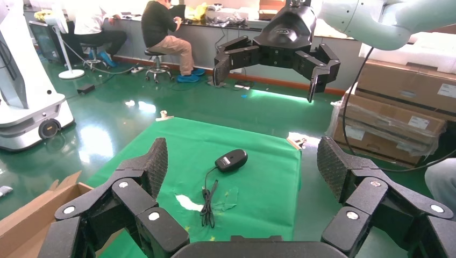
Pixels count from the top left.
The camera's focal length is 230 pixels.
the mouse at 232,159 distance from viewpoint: 73.7 centimeters
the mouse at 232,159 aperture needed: 6.2 centimeters
